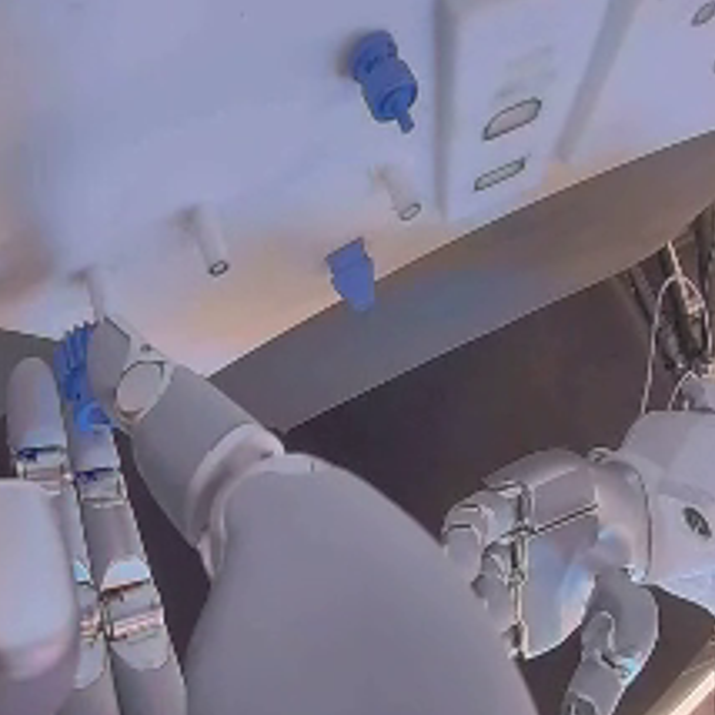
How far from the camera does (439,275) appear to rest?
1.114 feet

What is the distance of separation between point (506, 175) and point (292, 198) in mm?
101

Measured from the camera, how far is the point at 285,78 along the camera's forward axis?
4.61 inches

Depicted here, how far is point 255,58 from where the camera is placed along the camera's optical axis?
10.6cm

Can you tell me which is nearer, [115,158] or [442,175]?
[115,158]

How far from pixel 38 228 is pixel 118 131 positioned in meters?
0.036

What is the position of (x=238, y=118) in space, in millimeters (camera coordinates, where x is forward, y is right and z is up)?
(121, -29, 54)

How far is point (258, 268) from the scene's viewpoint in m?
0.207

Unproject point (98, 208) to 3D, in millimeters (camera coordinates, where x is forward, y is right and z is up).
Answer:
(118, -72, 39)

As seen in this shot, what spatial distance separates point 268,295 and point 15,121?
0.164 meters

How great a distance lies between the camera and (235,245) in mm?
179

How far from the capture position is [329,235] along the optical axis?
21.0cm

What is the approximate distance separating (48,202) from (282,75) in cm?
6.8

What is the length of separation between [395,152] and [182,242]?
0.084m

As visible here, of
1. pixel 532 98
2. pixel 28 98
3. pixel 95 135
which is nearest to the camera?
pixel 28 98

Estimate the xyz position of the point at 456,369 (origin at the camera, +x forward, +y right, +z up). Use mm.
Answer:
(739, 157, -11)

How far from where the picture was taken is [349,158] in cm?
16.4

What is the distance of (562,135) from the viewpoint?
0.664 ft

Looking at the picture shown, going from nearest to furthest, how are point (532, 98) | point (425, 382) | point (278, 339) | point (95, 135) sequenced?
1. point (95, 135)
2. point (532, 98)
3. point (278, 339)
4. point (425, 382)

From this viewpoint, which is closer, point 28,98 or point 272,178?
point 28,98

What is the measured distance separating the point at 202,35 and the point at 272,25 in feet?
0.055

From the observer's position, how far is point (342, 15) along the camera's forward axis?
0.352 ft

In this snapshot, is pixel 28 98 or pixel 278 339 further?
pixel 278 339
